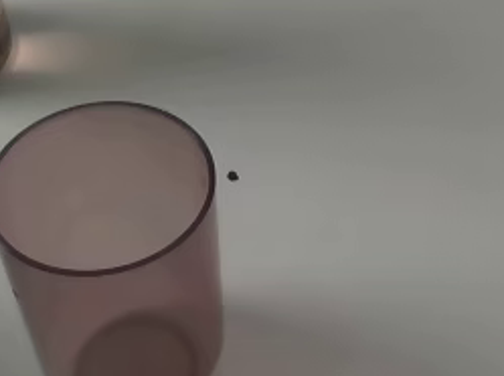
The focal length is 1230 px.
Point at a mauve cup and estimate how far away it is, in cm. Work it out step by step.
Location: (100, 195)
Edges: (5, 267), (218, 256)
Apparent size = √((218 - 5)² + (267 - 256)²) = 213 px
Real size ≈ 6.3 cm
Distance = focal length × real size / apparent size = 1230 × 6.3 / 213 = 36.4 cm
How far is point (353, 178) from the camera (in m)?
0.492
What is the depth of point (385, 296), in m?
0.448
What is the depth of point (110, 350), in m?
0.371
